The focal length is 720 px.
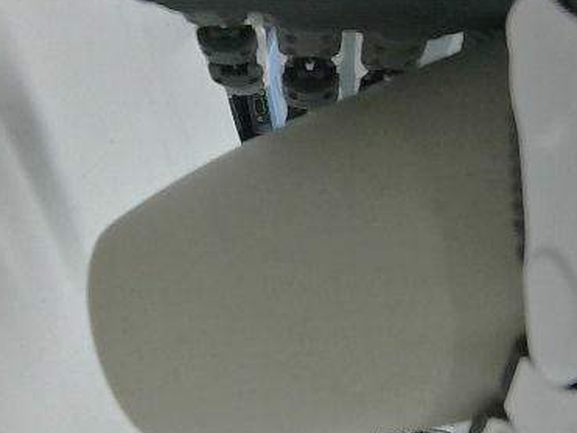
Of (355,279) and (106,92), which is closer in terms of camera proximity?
(355,279)

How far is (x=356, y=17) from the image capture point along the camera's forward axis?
9.6cm

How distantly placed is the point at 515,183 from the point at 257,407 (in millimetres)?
57

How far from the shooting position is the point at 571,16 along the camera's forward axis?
0.07 meters

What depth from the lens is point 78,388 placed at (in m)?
0.29

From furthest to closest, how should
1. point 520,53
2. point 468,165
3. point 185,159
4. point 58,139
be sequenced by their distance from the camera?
point 185,159
point 58,139
point 468,165
point 520,53

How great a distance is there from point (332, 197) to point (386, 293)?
0.02m

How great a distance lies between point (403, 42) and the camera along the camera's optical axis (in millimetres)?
132

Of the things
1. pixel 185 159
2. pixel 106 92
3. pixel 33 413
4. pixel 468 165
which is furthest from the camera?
pixel 185 159

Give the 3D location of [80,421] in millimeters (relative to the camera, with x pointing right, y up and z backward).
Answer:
(-84, -82, -292)

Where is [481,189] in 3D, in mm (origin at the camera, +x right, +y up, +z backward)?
(28, 4, -102)

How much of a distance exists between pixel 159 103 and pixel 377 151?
1.078 ft

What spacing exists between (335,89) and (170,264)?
0.07 metres

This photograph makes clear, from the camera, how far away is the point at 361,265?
10.8 cm

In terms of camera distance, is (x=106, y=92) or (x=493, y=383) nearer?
(x=493, y=383)

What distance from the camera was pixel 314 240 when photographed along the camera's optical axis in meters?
0.11

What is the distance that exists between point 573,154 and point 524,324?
0.109ft

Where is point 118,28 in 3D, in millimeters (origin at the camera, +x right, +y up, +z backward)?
(-89, 98, -378)

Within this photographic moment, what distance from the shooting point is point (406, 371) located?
0.11m

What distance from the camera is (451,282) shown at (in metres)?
0.10

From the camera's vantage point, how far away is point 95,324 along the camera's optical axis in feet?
0.45

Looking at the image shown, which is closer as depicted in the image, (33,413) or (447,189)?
(447,189)
